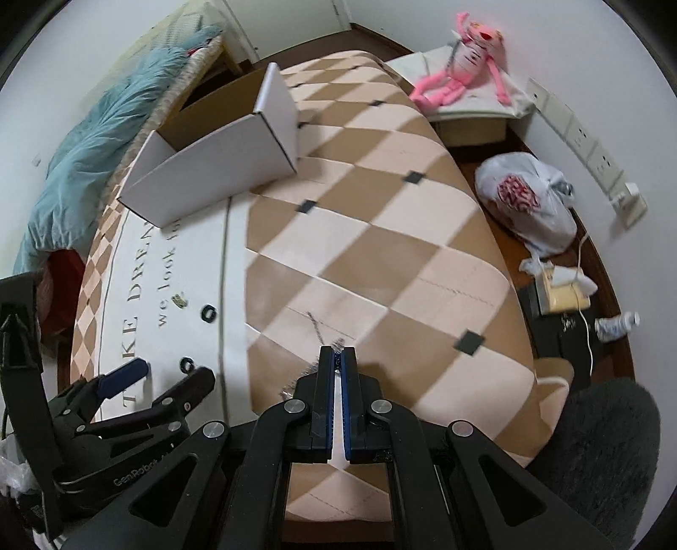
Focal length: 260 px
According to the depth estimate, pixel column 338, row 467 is 0.123 meters from the camera.
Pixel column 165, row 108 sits 0.620 meters from the camera.
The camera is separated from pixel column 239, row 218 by 0.207 meters.
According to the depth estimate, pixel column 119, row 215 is 0.309 meters from the camera.
